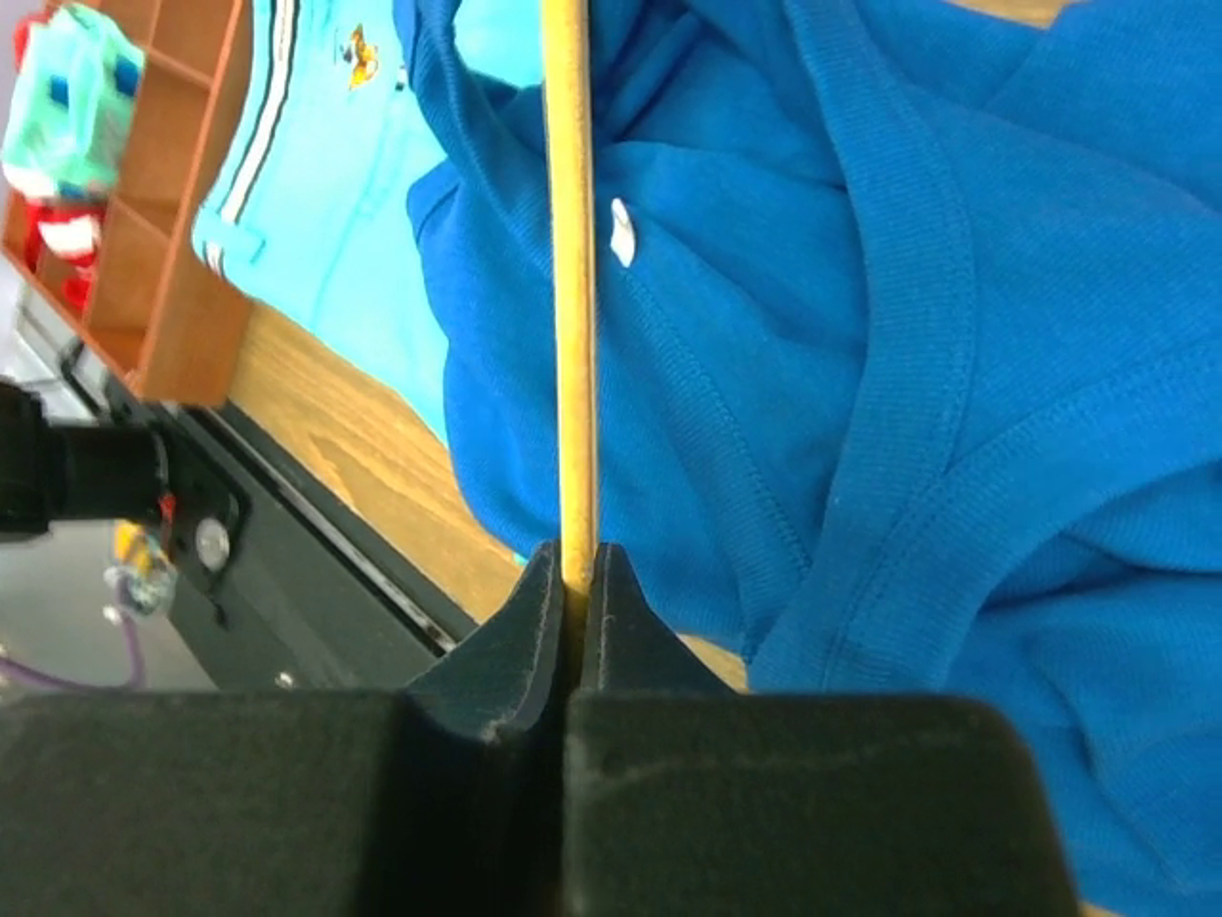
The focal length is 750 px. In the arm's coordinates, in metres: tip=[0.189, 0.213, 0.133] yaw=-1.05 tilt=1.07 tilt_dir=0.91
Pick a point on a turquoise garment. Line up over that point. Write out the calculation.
Turquoise garment: pixel (302, 228)
Going straight down, the gripper lands at: (740, 548)
Offset right in the picture ≈ -0.220 m
Offset up in the picture ≈ 0.145 m
Picture right, in the arm's axes = (cos(yaw), sin(yaw)) = (cos(-1.05), sin(-1.05)) = (0.498, -0.867)
Picture up, in the arm's axes = (-sin(yaw), cos(yaw)) = (0.867, 0.498)
Move = offset right × picture right + offset up × picture up = -0.220 × (0.498, -0.867) + 0.145 × (0.867, 0.498) = (0.016, 0.263) m
New position = tip + move = (0.189, 0.213) + (0.016, 0.263) = (0.205, 0.476) m
Length of the move = √(0.016² + 0.263²) = 0.263 m
Lined up to begin with (within 0.02 m)? 0.263 ≥ 0.02, so no
